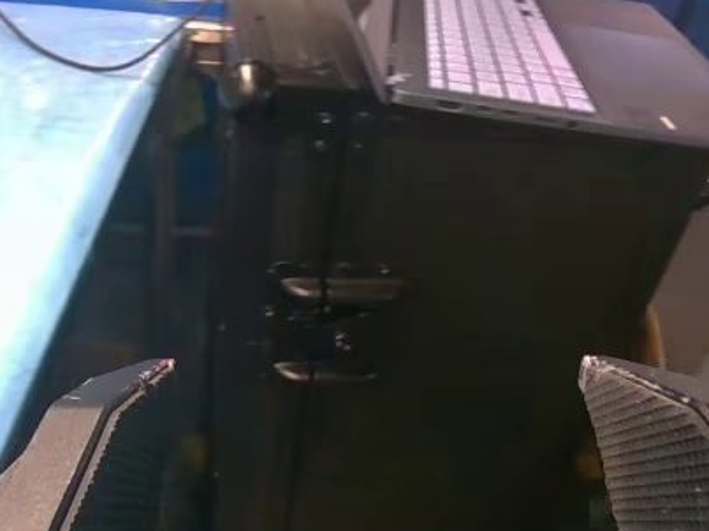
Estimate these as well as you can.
(1) As seen in the photo, which lies farther from the camera: the surface at (x=64, y=466) or the laptop at (x=500, y=48)?
Solution: The laptop at (x=500, y=48).
(2) distance from camera to the surface at (x=27, y=509)?
Solution: 65mm.
(3) Guess how far the surface at (x=76, y=514) is from the lens.
Solution: 66mm.
(4) Is the surface at (x=500, y=53) at a shallower depth than the surface at (x=81, y=438)? True or false?
Solution: False.
(5) Please report the distance between the lens and the surface at (x=255, y=146).
Solution: 420mm.
(6) distance camera the surface at (x=593, y=99)
Solution: 437mm.
